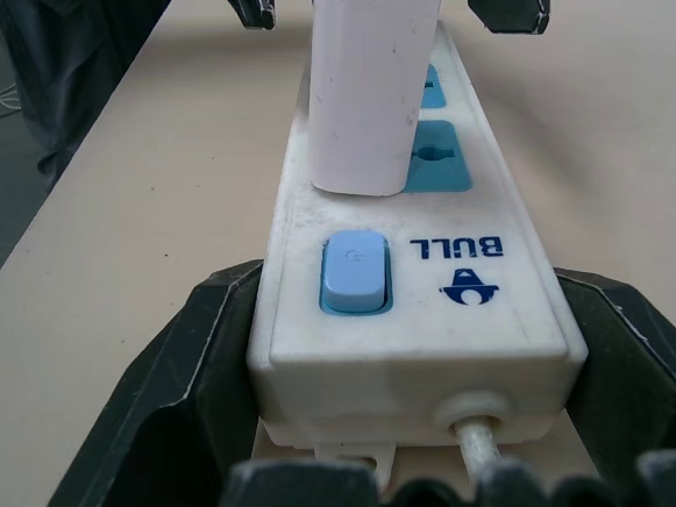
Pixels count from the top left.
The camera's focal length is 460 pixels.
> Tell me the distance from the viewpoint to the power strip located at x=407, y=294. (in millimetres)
81 millimetres
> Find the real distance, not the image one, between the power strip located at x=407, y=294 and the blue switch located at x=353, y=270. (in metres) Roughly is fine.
0.01 metres
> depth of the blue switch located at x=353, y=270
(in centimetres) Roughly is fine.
8 centimetres
